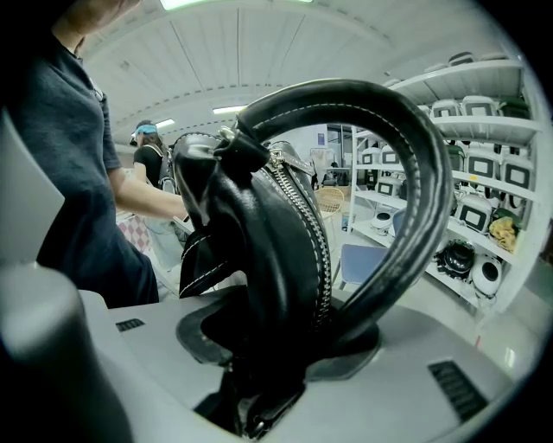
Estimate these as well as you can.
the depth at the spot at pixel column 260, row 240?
~6.4 centimetres
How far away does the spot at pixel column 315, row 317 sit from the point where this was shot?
~6.3 centimetres
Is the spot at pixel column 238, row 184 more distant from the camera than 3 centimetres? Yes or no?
yes
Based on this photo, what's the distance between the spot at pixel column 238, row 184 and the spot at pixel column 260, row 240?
~3.3 centimetres
